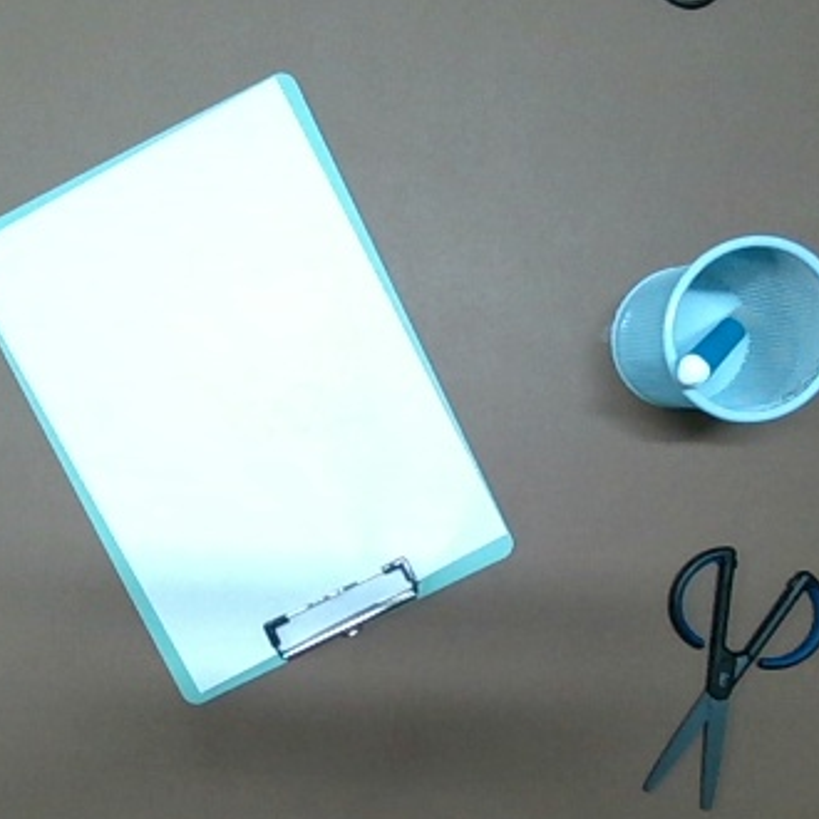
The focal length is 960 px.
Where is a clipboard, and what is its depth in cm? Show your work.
Position in the image: (237, 383)
Edge pixels: (67, 478), (402, 310)
Apparent span = sqrt((402 - 67)^2 + (478 - 310)^2) = 375 px
Actual span ≈ 22.2 cm
Depth = focal length * actual span / apparent span = 960 * 22.2 / 375 = 56.8 cm
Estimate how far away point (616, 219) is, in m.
0.554
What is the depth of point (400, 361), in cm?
56.4
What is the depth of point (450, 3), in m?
0.541
